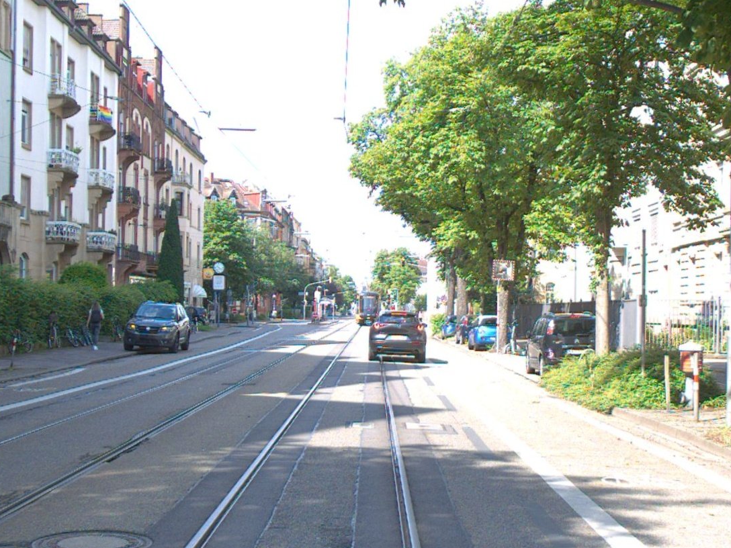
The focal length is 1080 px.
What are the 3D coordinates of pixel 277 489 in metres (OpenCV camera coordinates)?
(-0.76, 1.77, 9.31)

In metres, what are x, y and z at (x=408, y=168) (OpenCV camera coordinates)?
(1.78, -4.16, 45.25)

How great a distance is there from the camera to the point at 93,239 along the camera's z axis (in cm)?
6242

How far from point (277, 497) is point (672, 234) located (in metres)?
49.5

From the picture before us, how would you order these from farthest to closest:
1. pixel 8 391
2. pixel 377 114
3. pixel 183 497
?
pixel 377 114
pixel 8 391
pixel 183 497

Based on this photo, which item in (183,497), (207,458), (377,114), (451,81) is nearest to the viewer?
(183,497)

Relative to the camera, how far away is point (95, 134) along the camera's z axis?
6281 centimetres

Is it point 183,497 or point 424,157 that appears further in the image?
point 424,157

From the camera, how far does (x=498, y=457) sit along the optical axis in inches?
464

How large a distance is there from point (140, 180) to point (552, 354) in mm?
55219

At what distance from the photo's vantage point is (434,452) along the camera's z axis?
1207 centimetres

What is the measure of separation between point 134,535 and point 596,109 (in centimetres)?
1721

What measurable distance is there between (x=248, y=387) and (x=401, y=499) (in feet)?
40.6

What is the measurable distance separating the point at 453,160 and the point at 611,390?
21.6 meters

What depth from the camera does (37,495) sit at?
886 cm

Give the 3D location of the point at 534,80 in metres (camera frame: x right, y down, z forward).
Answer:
(4.01, -4.37, 25.92)

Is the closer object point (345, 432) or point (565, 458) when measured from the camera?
point (565, 458)

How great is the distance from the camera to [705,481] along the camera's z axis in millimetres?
10713

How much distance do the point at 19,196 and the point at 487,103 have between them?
2347 cm

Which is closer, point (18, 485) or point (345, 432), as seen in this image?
point (18, 485)

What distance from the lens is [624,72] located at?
78.6 ft

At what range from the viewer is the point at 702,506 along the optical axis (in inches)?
363

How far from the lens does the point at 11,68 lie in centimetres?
5000
